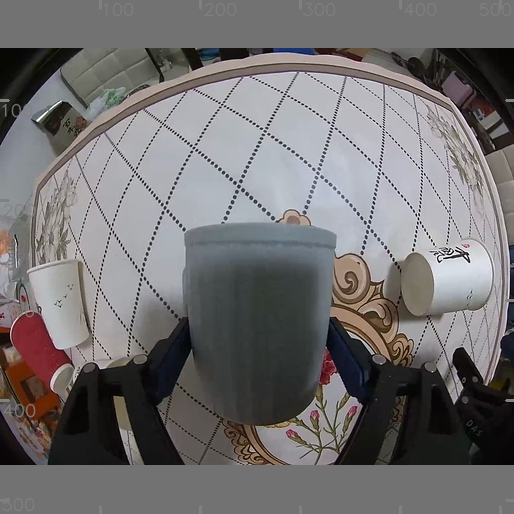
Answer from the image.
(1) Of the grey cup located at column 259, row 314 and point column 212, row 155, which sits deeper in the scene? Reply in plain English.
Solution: It's point column 212, row 155.
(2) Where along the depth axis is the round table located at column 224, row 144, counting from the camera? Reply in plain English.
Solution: It's about 15.5 cm away.
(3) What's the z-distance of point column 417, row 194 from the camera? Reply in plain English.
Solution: Close to 14.8 cm.
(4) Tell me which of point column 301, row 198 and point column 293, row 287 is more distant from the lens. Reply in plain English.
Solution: Point column 301, row 198 is the more distant one.
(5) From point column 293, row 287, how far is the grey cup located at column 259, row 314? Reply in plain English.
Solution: About 1.7 cm, straight-line.
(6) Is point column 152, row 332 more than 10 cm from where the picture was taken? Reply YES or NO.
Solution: YES
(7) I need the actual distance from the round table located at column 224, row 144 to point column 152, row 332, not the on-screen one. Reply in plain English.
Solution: 18.7 cm
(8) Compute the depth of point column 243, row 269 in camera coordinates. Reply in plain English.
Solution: The depth is 7.2 cm.
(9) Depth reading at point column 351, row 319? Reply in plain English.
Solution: It's 15.2 cm away.
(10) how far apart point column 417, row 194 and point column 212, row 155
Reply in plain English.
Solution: Just about 21.2 cm.
